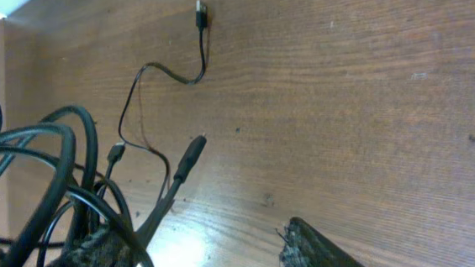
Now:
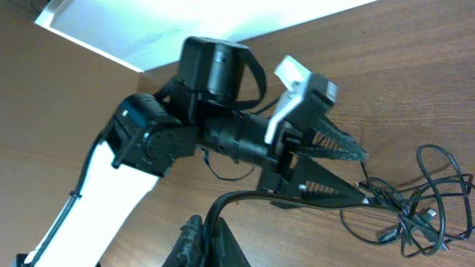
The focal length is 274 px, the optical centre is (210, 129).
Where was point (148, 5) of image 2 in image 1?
out of view
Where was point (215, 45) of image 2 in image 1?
moved
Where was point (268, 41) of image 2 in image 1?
out of view
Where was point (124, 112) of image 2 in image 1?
out of view
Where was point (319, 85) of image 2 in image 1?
moved
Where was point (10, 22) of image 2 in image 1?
out of view
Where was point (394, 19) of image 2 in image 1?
out of view
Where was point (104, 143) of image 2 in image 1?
out of view
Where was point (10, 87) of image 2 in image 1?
out of view
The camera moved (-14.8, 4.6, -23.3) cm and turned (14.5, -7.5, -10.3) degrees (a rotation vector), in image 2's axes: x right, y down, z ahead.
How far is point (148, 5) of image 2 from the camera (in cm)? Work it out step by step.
In image 1: out of view, so can't triangulate
Estimated depth ≈ 69.3 cm
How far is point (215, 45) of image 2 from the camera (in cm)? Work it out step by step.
In image 1: it moved, so can't triangulate
Estimated depth ≈ 27.1 cm
